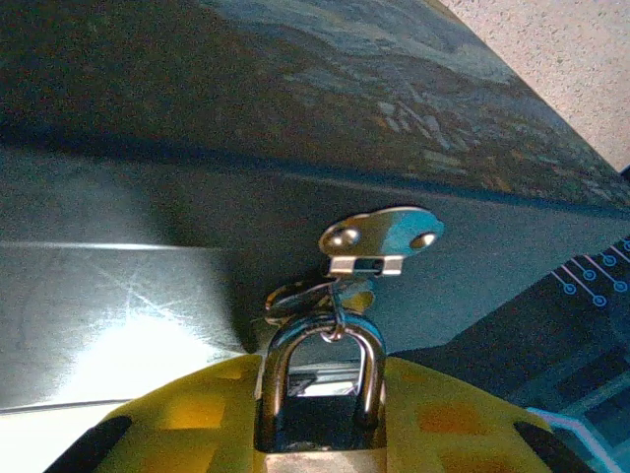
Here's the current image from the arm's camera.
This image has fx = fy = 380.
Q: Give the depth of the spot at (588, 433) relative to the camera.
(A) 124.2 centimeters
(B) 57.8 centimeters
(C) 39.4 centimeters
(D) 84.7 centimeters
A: B
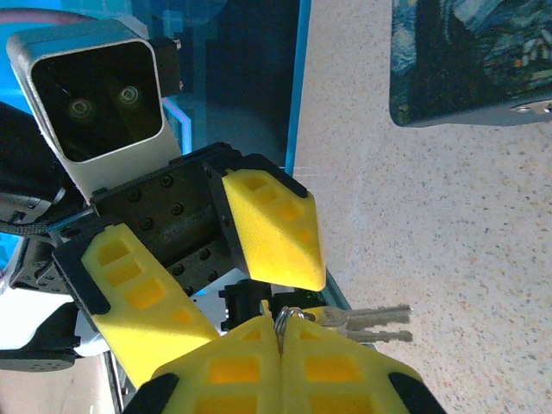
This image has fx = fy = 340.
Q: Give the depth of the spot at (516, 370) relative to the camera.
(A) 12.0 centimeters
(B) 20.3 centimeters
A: B
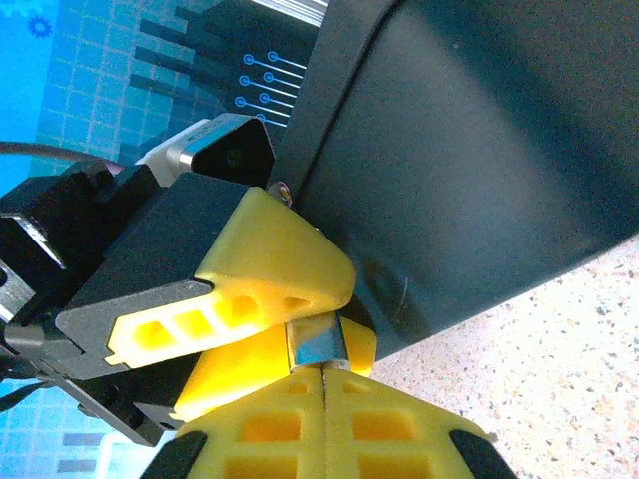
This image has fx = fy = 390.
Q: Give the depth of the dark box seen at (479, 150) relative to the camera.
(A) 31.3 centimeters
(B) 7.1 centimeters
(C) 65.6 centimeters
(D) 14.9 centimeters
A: B
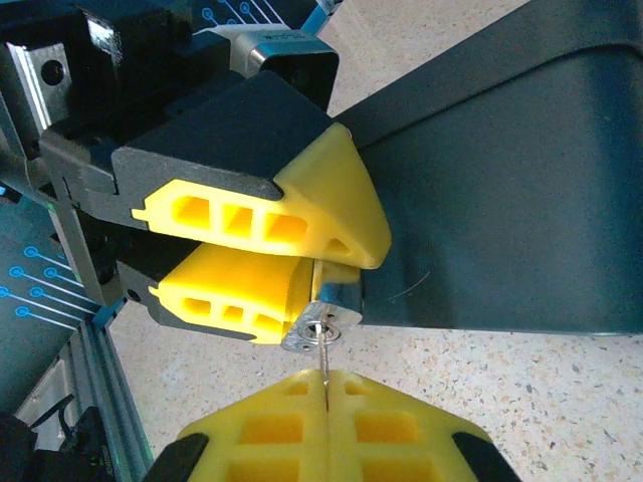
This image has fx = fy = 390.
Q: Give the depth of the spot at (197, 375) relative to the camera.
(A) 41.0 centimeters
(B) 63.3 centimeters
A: A
